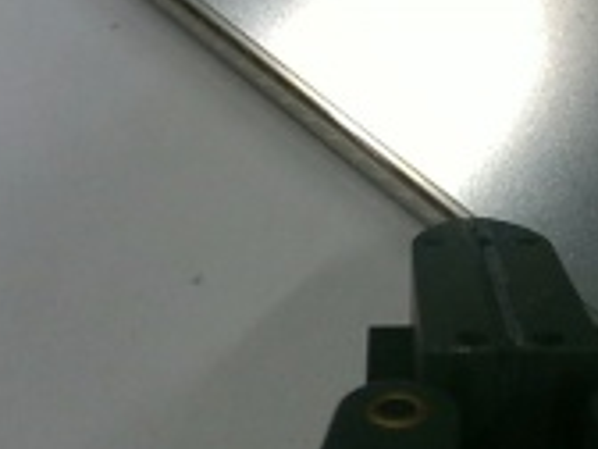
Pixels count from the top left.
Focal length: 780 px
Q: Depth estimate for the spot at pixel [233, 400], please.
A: 12 centimetres
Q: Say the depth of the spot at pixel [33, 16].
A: 14 centimetres
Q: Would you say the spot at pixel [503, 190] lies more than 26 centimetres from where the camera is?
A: no
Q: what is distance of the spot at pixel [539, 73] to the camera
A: 13 centimetres
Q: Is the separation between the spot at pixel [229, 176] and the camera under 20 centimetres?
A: yes
